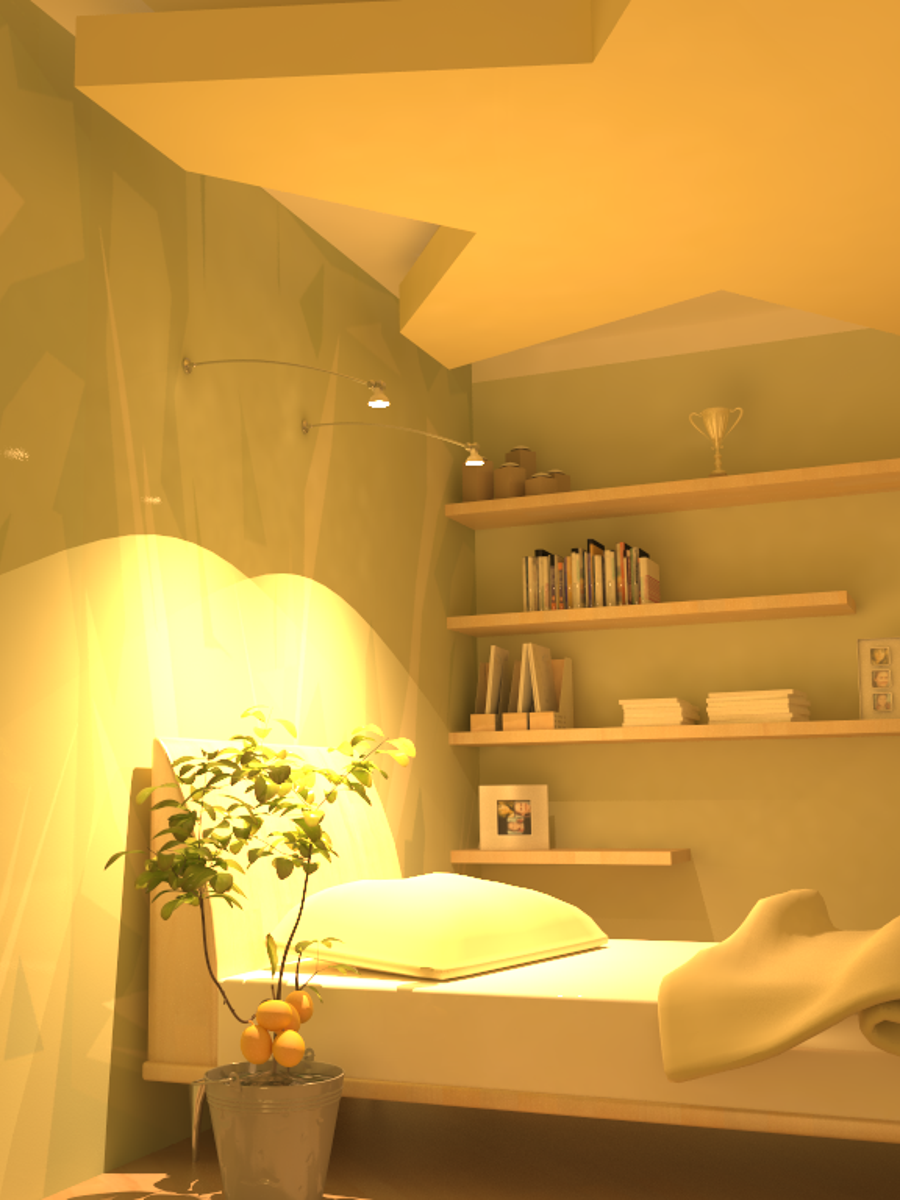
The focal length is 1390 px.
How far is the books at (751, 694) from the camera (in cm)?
450.4
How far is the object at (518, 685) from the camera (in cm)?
482.1
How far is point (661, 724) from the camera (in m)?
4.615
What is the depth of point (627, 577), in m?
4.706
